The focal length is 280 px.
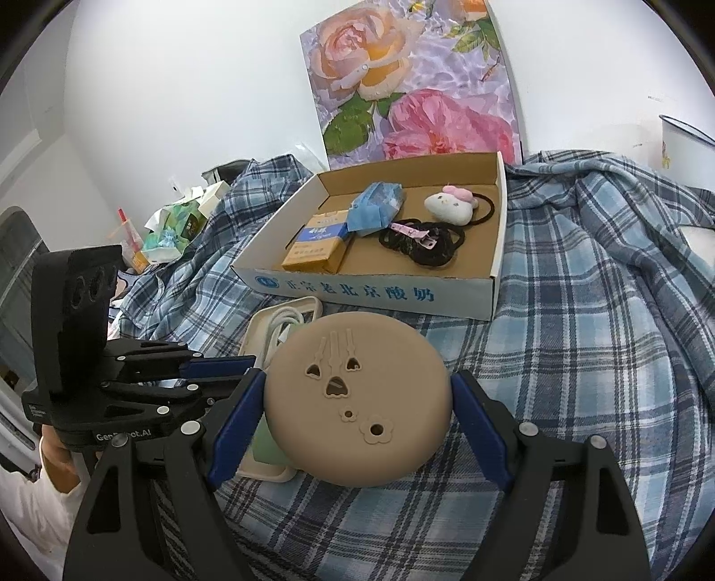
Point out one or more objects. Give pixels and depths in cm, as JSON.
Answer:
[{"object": "plain white wall", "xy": [187, 111], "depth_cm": 54.5}, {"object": "floral panel", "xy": [415, 80], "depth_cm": 26.0}, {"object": "smooth round tan disc", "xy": [357, 397], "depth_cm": 9.8}]

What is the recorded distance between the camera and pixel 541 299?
151 mm

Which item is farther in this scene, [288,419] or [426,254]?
[426,254]

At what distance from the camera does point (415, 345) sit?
0.378ft

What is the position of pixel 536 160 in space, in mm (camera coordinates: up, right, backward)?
(165, 213, -246)

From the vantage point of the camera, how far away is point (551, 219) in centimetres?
19.2

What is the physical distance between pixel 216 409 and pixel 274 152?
2.039 feet

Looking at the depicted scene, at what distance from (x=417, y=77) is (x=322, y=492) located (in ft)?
1.36

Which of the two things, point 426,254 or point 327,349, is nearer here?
point 327,349

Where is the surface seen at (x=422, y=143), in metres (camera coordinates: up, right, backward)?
(0.200, 0.084, -0.307)

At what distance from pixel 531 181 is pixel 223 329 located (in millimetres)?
358

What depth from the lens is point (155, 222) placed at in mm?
410

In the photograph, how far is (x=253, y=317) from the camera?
0.24 meters

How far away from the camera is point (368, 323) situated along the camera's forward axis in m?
0.12

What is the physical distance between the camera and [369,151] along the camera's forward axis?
0.36 metres

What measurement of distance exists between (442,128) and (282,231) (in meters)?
0.23

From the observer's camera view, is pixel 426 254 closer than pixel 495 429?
No

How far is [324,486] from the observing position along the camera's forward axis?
0.12m
